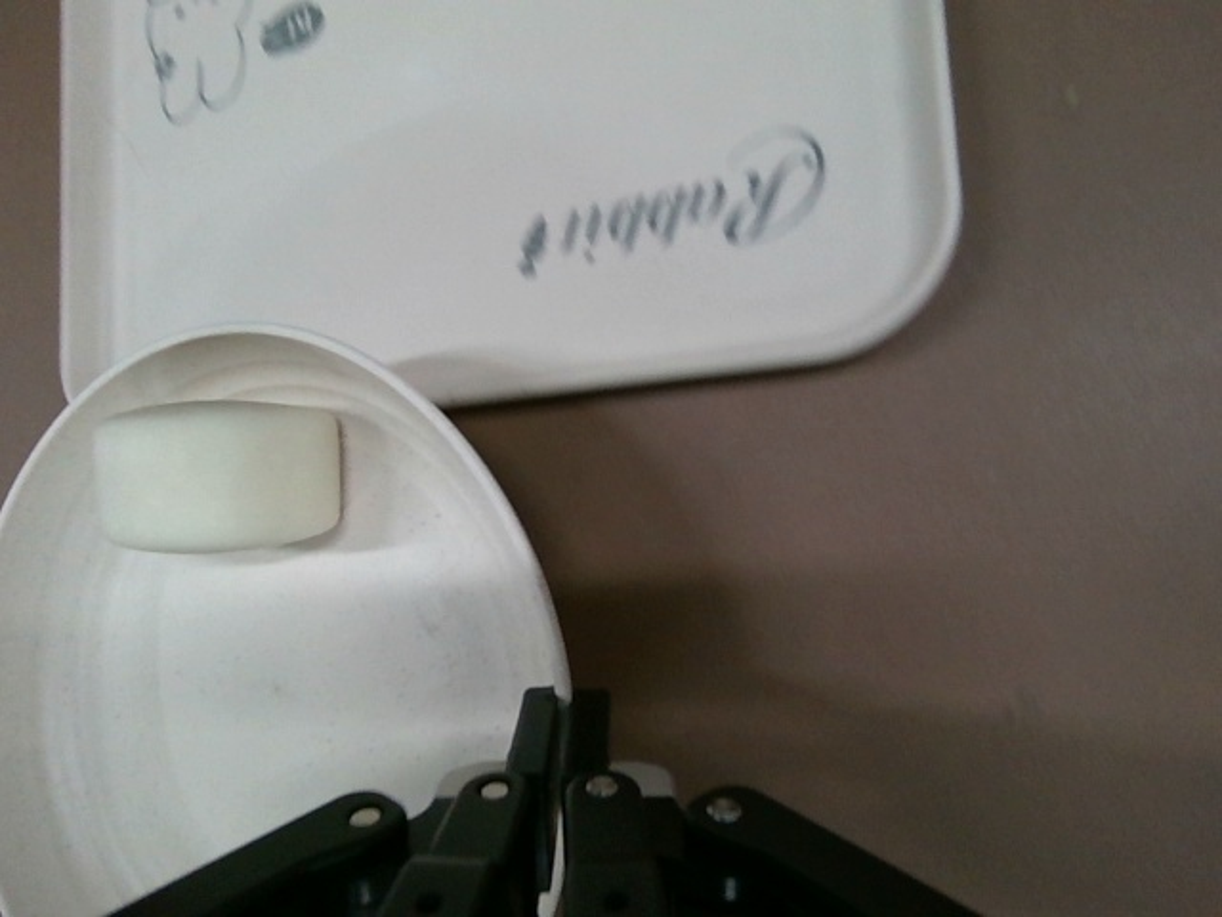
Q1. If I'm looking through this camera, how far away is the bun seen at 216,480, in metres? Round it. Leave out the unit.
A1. 0.18

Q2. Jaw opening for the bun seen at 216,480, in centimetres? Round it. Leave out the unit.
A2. 4

